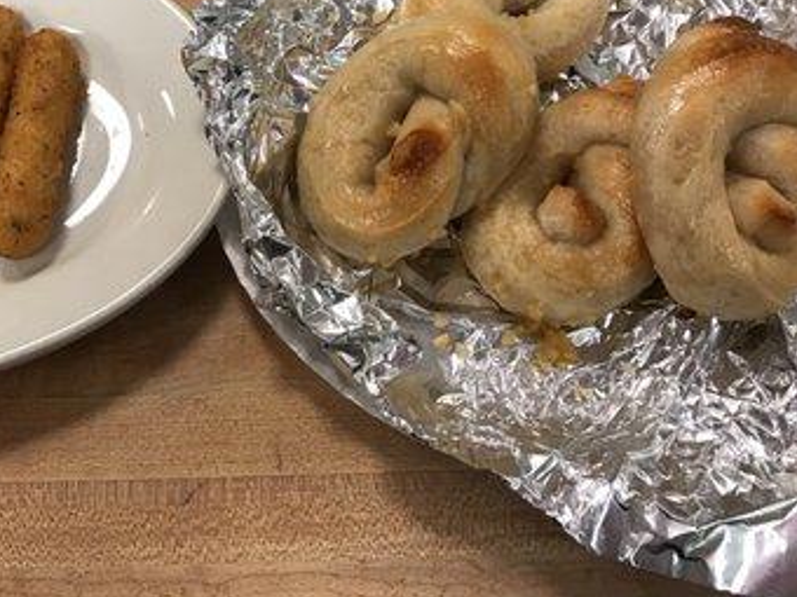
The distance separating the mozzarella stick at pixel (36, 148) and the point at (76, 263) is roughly 41 mm.
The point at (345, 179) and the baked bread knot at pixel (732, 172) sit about 114 mm from each other.
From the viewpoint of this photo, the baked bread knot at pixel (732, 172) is 507 mm away.
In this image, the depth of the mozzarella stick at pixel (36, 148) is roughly 556 mm.
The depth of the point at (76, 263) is 543 mm.
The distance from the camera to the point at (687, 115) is 491 mm.
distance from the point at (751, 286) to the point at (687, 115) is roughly 52 mm
